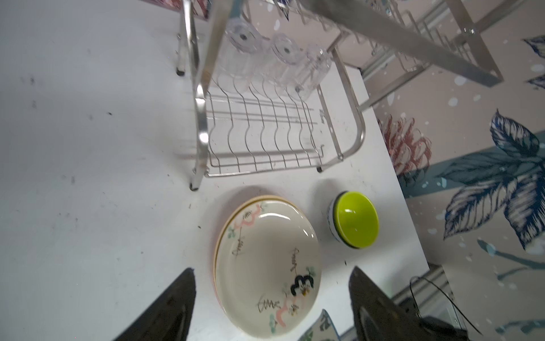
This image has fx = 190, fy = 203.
[request] Which lateral direction in the image, right or left, should the lime green bowl near [352, 218] be shifted to align with the gripper?
[reply] left
[request] Judging by the photo, is the cream floral ceramic plate near [267, 269] more to the left or more to the right than the lime green bowl near [352, 218]?
[reply] left
[request] If the robot picked up the cream floral ceramic plate near [267, 269] and carried it over to the dish rack near [258, 134], would it move up or down in the image?
[reply] up
